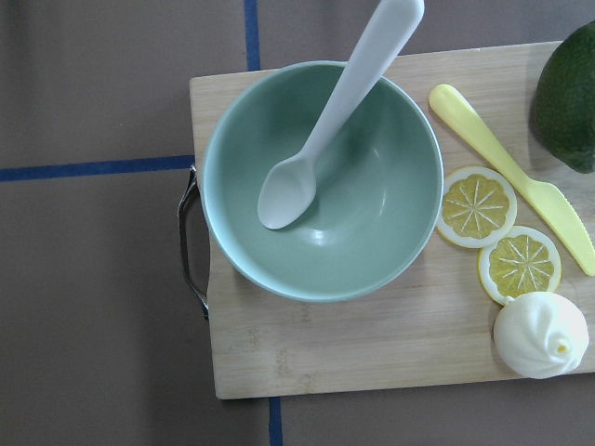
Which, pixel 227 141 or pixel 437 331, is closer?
pixel 227 141

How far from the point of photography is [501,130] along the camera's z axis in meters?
0.308

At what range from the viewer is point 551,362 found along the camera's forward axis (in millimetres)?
275

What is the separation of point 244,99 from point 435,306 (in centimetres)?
19.5

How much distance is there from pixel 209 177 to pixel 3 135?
205 mm

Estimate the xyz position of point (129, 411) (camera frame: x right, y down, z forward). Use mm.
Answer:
(-131, 147, 333)

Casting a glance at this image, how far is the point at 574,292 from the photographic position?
306mm

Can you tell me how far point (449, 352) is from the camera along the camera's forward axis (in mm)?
310

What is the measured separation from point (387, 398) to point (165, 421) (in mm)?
171

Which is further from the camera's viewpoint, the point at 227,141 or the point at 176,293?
the point at 176,293

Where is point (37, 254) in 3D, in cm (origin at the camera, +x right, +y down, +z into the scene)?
(-20.5, 2.6, 33.7)

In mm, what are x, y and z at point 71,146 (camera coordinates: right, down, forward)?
(-178, -59, 336)

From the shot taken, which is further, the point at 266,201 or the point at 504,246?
the point at 504,246

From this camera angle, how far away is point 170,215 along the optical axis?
1.093ft

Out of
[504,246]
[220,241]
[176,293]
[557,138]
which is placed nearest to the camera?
[220,241]

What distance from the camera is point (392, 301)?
311 mm

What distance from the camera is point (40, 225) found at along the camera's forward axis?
33.7cm

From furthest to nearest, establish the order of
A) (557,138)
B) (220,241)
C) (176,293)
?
(176,293)
(557,138)
(220,241)

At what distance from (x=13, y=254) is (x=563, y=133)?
406 mm

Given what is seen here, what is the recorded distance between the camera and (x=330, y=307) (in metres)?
0.313

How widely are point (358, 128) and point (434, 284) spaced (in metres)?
0.126

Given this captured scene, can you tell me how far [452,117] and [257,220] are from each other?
6.19 inches

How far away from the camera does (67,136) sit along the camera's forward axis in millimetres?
336
